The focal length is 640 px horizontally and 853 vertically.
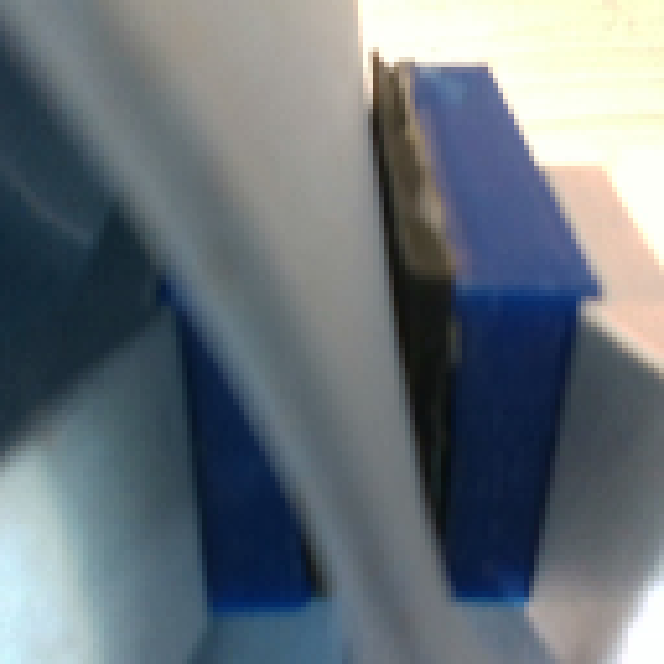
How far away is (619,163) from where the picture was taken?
320mm

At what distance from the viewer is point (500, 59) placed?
291 millimetres

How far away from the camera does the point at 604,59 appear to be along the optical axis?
0.991ft

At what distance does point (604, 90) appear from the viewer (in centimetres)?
30.7

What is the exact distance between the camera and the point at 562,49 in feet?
0.97

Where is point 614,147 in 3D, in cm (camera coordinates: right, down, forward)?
(13.8, -6.7, 31.7)

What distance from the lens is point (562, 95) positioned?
30.3 cm

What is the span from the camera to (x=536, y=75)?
0.30 meters

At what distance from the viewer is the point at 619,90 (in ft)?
1.01

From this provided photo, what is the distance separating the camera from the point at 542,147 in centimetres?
30.6
